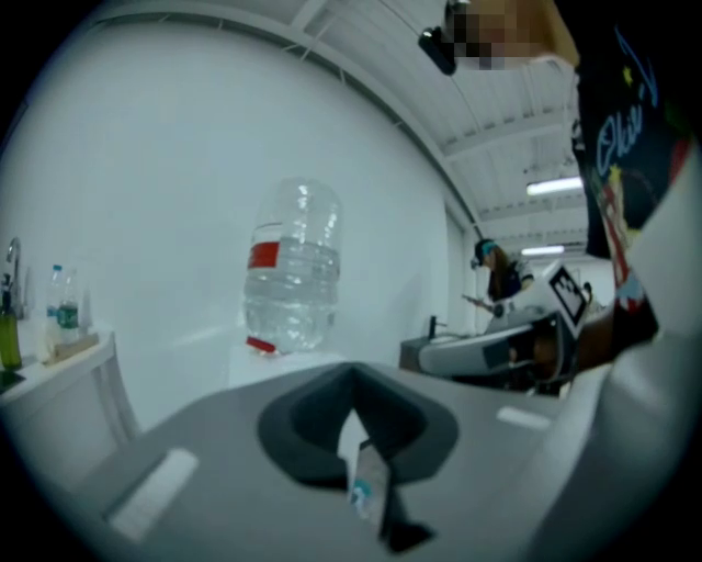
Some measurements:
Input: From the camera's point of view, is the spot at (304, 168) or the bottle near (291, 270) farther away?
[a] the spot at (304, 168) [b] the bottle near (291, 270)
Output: a
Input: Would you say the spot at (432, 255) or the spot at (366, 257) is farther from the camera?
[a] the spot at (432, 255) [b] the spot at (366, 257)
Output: a
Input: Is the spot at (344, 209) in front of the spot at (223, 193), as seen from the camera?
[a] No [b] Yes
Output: a
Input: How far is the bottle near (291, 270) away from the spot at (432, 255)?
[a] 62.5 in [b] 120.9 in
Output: a
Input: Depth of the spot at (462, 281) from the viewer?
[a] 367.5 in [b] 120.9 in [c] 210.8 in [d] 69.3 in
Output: b
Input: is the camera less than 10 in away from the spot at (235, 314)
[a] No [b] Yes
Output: a
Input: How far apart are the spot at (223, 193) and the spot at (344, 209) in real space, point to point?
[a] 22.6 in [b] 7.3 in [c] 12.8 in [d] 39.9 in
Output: a
